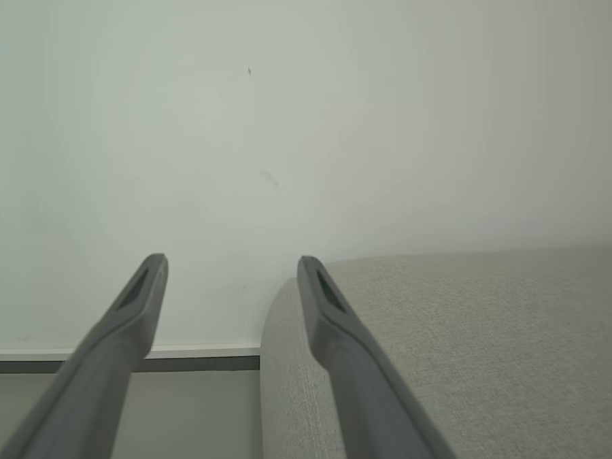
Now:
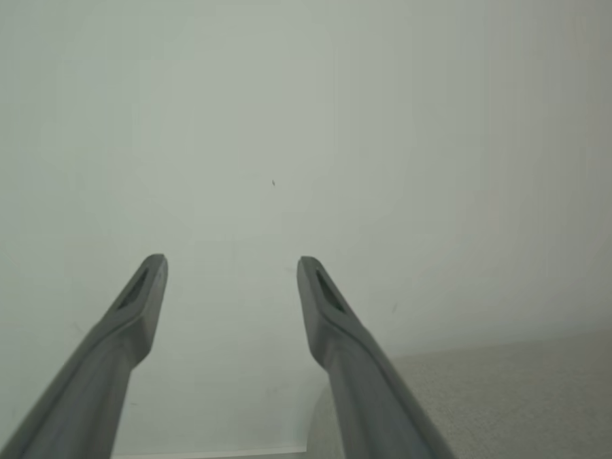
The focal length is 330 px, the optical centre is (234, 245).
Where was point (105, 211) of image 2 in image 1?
[59, 89]
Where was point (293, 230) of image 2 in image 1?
[267, 125]
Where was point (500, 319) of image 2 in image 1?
[458, 233]
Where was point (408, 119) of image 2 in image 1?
[403, 5]
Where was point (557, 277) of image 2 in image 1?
[519, 195]
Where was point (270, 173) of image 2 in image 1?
[247, 56]
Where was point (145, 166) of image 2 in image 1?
[105, 36]
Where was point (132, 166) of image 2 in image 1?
[89, 35]
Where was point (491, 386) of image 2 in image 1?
[441, 280]
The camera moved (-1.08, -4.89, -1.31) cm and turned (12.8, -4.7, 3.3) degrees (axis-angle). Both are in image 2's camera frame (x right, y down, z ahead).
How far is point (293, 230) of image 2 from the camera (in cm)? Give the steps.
In image 1: (267, 125)
Lens distortion: small
With the camera's turn undone = (267, 125) rotated by (-12.8, 4.7, -3.3) degrees = (288, 200)
Disparity in y = 200 - 230 = -30 px
Pixels from centre = 200 - 245 = -45 px
Depth = (focal length · move down - pixels from centre · move ahead) / disparity = (330 · (-4.89) - (-45) · (-1.31)) / (-30) = (-1613.7 - 58.95) / (-30) = -1672.65 / (-30) = 55.8 cm
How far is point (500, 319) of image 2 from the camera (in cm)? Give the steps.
In image 1: (458, 233)
Lens distortion: too large to triangulate
Depth ≈ 56.0 cm
